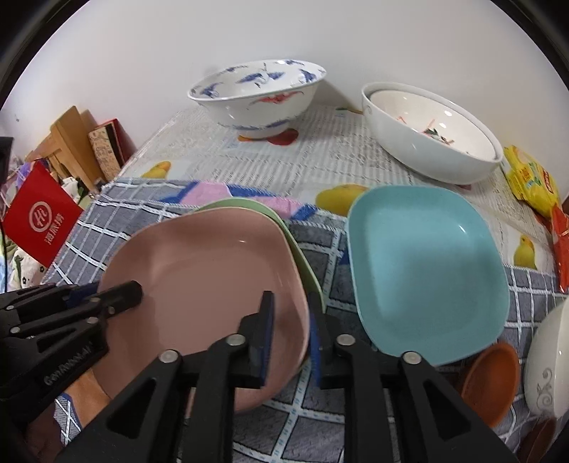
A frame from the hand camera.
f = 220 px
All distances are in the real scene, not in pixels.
Please give distance of the spot at [240, 264] from the spot at [471, 295]. A rough figure will do.
19 cm
From this vantage point, how far off is the spot at [285, 177]? A rough figure will do.
22 cm
What's the depth to the spot at [471, 295]? A rough figure will do.
14 cm
Let me know the depth of the spot at [191, 204]. A rough figure will do.
20 cm
Does the spot at [428, 337] lie beyond 9 cm of the camera? Yes or no?
yes
The spot at [194, 105] or the spot at [148, 248]: which one is nearer the camera?
the spot at [148, 248]
